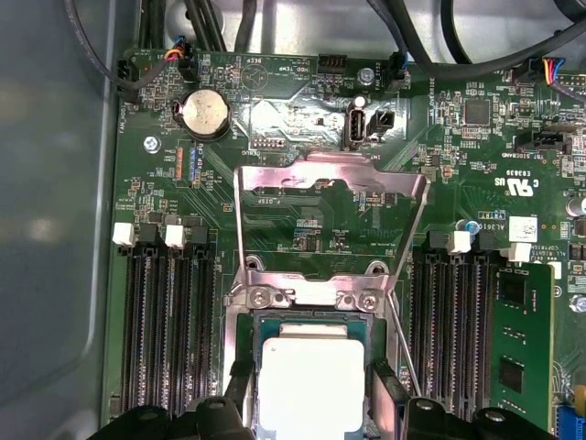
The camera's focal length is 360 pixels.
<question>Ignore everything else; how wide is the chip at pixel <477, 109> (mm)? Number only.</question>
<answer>11</answer>
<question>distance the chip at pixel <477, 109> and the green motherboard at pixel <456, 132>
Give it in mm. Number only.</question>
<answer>14</answer>
